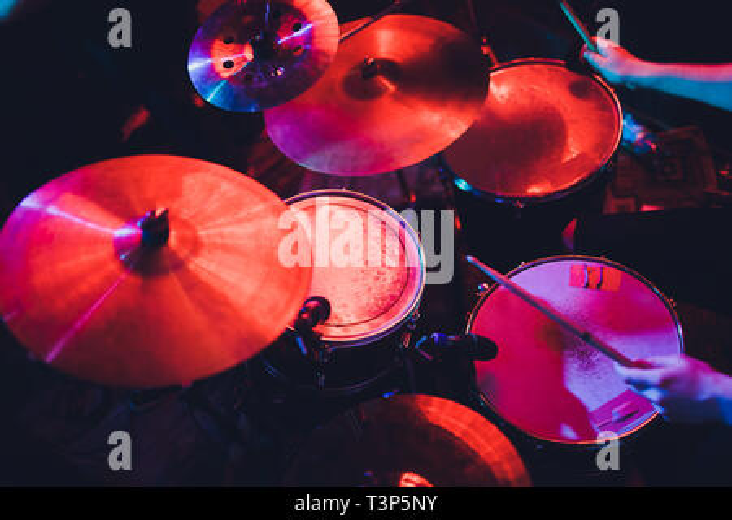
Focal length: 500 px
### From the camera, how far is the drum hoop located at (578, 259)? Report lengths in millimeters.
It's about 885 millimeters away.

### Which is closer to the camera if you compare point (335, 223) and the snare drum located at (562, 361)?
The closer one is the snare drum located at (562, 361).

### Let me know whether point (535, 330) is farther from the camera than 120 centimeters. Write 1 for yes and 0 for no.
0

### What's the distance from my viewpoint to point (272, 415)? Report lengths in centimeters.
It's 113.0 centimeters away.

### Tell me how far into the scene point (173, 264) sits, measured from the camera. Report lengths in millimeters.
About 666 millimeters.

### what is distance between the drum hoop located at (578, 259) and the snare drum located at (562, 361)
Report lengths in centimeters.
It's about 18.6 centimeters.

